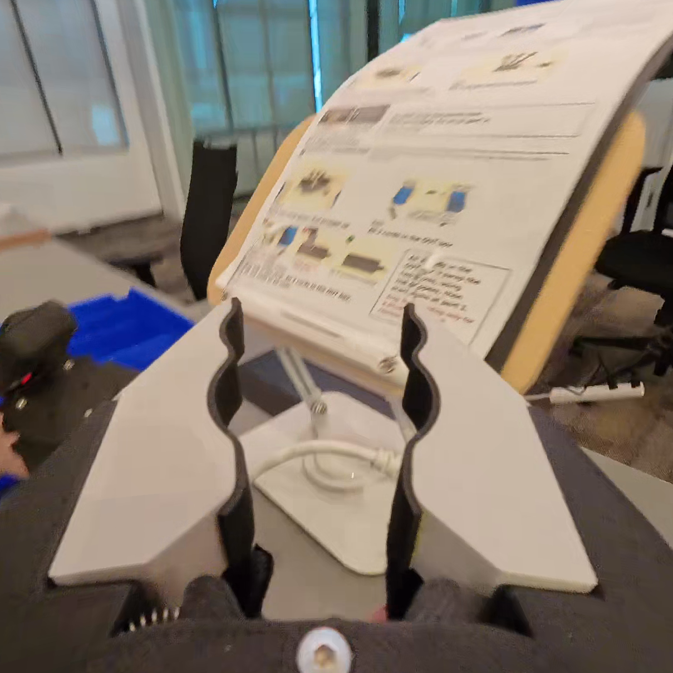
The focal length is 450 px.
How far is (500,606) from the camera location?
0.062m

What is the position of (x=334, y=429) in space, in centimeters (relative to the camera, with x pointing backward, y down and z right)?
(-50.3, 10.7, -0.5)

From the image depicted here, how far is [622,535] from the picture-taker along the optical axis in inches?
2.68

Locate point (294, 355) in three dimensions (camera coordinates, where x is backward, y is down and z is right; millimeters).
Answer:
(-464, 22, -46)

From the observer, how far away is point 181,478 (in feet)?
0.240

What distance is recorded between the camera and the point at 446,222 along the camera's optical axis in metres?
0.334

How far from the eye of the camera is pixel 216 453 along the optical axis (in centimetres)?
7.8

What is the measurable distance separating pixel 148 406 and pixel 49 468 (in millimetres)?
20

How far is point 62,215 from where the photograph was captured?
4.699 m

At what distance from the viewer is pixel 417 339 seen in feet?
0.394

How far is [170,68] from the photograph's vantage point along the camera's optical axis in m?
4.802

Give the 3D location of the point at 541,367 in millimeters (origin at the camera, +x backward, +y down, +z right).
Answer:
(-263, 19, 117)

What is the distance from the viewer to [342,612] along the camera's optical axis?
1.059 ft
